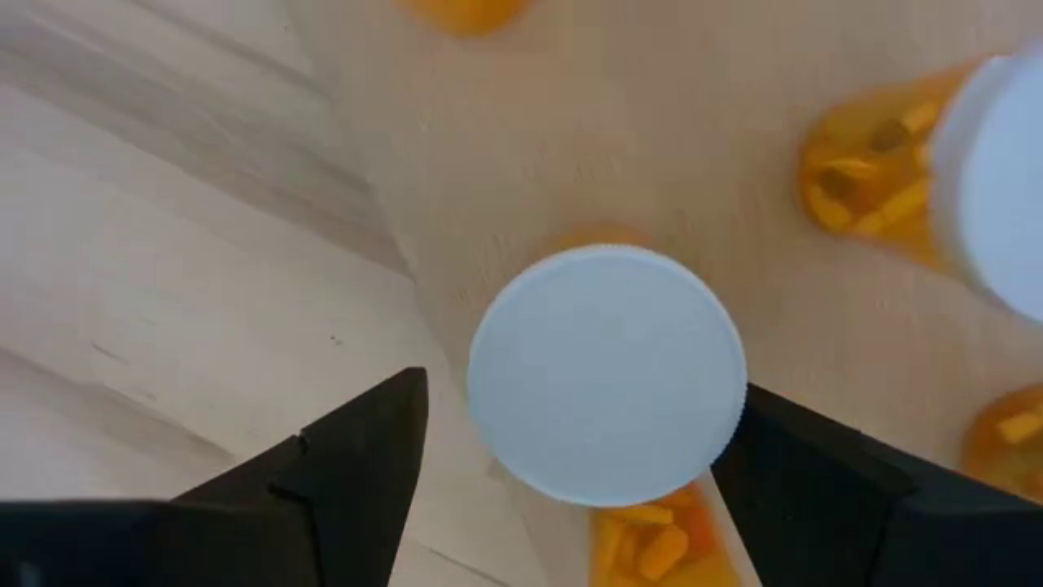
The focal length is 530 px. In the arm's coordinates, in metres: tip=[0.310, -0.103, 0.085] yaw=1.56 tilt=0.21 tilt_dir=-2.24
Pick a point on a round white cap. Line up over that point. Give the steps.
Round white cap: at (607, 374)
Where the gripper would land: (567, 386)
Gap right in the image ~ 0.008 m
Gap up in the image ~ 0.013 m
Image right, in the arm's axes = (cos(yaw), sin(yaw)) = (cos(1.56), sin(1.56)) = (0.011, 1.000)
Image up, in the arm's axes = (-sin(yaw), cos(yaw)) = (-1.000, 0.011)
Move = gap right * image right + gap up * image up = 0.008 * (0.011, 1.000) + 0.013 * (-1.000, 0.011) = (-0.013, 0.008) m
Target = tip + move = (0.310, -0.103) + (-0.013, 0.008) = (0.297, -0.095) m
Length of the move = sqrt((-0.013)**2 + 0.008**2) = 0.015 m
Lined up already (within 0.02 m)? 0.015 < 0.02, so yes
